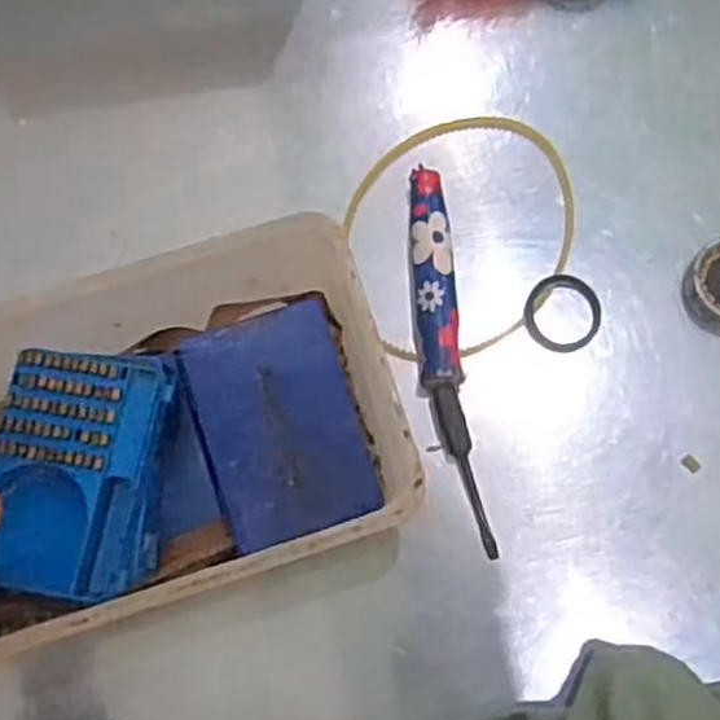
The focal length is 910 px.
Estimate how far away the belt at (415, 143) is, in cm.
51.2
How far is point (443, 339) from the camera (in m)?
0.478
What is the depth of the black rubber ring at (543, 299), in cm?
50.2
